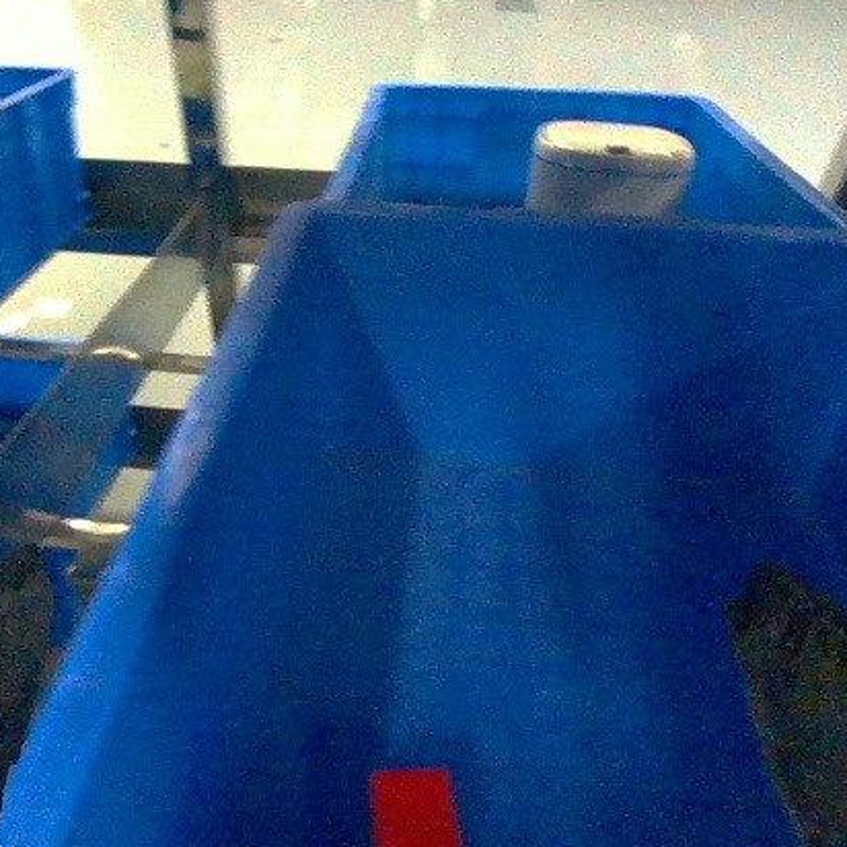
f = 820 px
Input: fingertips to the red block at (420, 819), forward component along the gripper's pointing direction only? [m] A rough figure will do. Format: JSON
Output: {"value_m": 0.11}
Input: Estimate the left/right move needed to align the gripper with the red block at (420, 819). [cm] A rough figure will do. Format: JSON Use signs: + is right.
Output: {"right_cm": 3}
